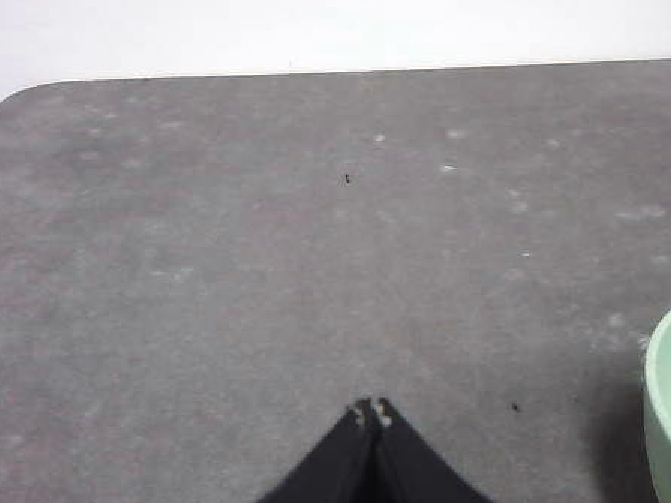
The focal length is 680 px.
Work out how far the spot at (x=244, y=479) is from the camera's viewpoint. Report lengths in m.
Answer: 0.273 m or so.
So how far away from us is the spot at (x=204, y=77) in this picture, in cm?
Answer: Around 77.4 cm.
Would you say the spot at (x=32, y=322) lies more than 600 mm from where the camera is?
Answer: no
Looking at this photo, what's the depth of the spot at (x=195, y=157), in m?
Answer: Estimated at 0.574 m.
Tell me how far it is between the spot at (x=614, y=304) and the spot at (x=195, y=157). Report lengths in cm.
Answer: I'd say 35.7 cm.
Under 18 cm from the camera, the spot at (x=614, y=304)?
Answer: no
